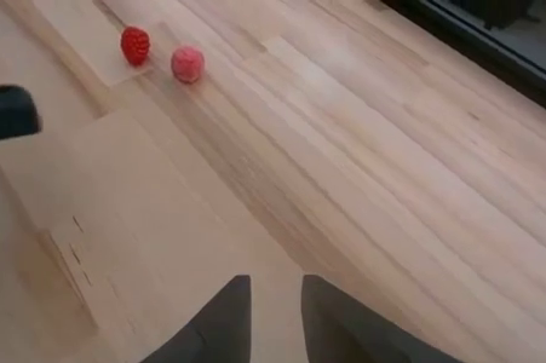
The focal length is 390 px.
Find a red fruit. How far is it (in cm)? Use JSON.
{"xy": [134, 40], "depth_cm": 30.2}
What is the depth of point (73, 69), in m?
0.305
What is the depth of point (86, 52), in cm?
31.7
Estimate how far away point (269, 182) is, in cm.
26.3
